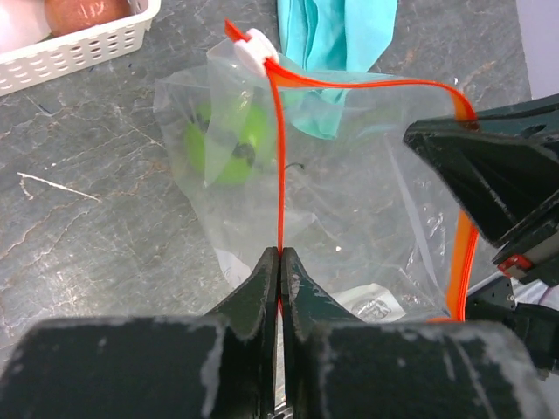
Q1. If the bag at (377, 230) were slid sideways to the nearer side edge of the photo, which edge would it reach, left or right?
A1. right

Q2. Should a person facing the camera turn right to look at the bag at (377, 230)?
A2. no

